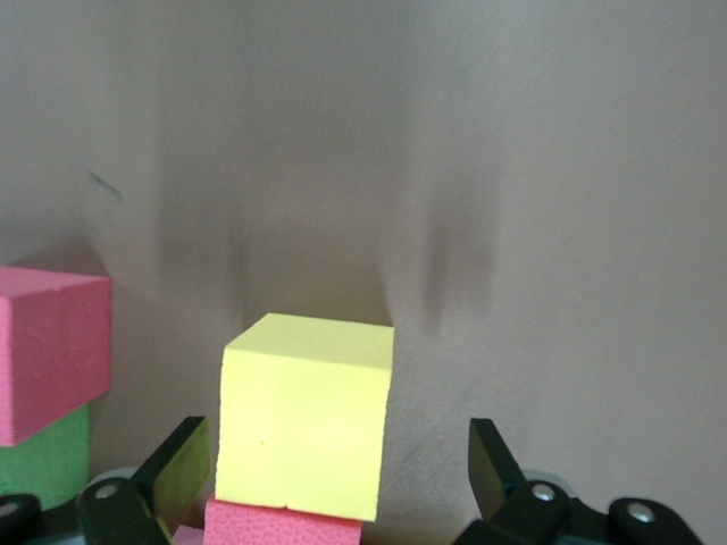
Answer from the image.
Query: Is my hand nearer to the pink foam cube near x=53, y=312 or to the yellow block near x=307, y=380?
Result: yellow block
